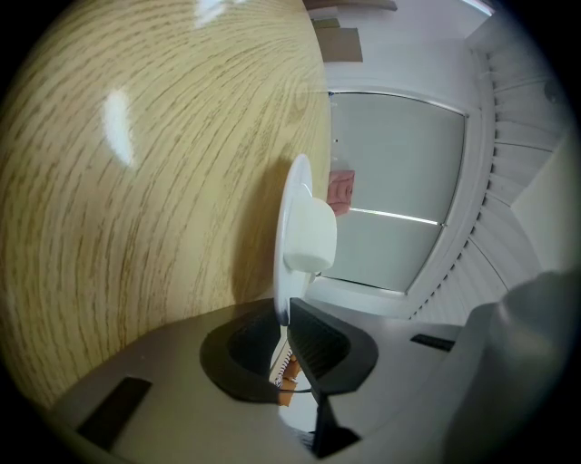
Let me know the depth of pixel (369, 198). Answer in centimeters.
The camera is 179.5 cm from pixel (369, 198).
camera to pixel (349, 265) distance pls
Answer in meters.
About 2.461 m.
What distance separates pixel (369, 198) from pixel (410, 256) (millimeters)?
Roughly 1328 mm in a straight line.
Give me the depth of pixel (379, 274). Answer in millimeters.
It's roughly 2321 mm from the lens.
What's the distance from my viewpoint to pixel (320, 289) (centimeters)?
About 270.3 cm from the camera.
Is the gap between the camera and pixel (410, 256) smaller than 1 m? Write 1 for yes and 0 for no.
0
